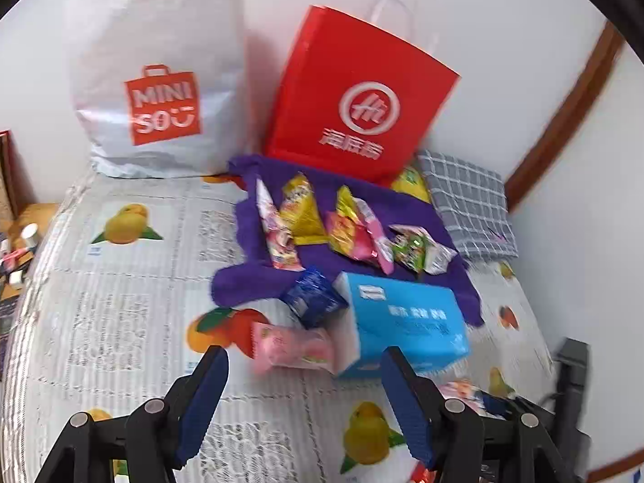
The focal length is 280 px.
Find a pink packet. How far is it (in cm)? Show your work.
Position in the image: (277, 345)
Edge pixels: (253, 347), (332, 346)
Size in pixels = sqrt((332 - 253)^2 + (347 - 346)^2) = 79 px
Actual size: about 7.1 cm
Depth = focal length * actual size / size in pixels = 280 * 7.1 / 79 = 25.2 cm
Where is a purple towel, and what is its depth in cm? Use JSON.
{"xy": [254, 280], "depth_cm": 25.6}
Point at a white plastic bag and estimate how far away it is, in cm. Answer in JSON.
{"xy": [143, 114], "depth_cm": 24.6}
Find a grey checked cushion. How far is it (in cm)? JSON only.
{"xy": [468, 193], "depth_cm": 52.9}
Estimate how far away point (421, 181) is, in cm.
48.3
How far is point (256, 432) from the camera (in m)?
0.204
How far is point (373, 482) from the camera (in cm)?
20.1
